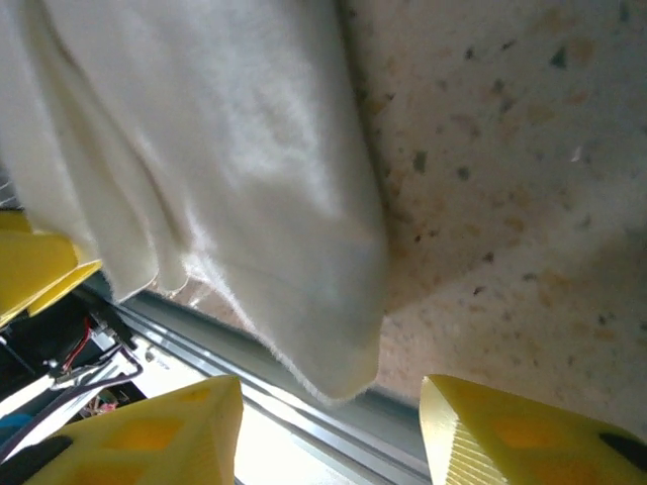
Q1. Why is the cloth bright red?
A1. It isn't red; it's whitish.

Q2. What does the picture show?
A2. A pale cloth lies on a speckled surface beside a metal rail, with yellow gripper fingers at the bottom edge and another yellow object and some wires at the left.

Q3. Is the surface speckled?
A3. Yes, it has dark and tan specks.

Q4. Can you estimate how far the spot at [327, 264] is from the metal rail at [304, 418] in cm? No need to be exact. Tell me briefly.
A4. distance from the metal rail at [304, 418] to the spot at [327, 264] is roughly 14 cm

